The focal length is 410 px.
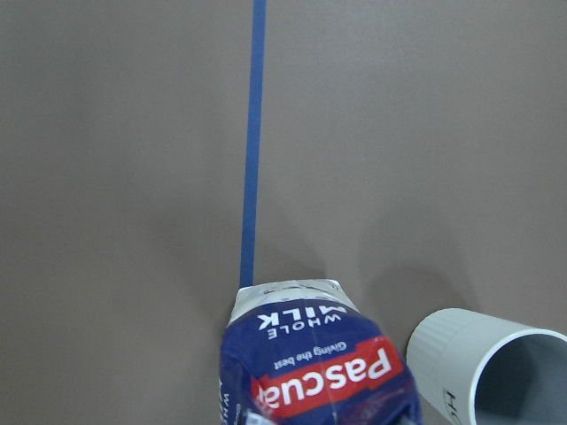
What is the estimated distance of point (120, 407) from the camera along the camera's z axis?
0.296 metres

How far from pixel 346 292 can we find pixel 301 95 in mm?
158

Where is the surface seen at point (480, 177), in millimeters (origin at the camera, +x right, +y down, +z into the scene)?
(161, -31, 336)

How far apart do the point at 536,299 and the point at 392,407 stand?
0.235m

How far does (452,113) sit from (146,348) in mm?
300

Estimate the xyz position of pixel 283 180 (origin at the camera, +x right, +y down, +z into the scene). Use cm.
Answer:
(-0.1, -2.7, 31.9)

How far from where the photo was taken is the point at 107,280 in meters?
0.300

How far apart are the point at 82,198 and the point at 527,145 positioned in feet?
1.167

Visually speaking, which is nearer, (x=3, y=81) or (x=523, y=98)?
(x=3, y=81)

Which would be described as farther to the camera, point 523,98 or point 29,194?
point 523,98

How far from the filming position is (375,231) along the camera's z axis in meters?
0.324

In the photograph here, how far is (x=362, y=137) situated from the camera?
1.075 feet

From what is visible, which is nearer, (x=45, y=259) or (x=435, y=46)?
(x=45, y=259)

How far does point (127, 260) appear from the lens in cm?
30.3

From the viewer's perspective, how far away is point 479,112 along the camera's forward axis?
0.340 metres

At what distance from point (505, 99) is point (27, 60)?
1.236 feet

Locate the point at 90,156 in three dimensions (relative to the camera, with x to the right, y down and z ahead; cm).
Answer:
(-14.3, -4.3, 30.4)

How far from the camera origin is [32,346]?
0.957ft

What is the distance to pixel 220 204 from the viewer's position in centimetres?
31.2

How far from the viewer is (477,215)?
1.096ft

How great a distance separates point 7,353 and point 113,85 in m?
0.208
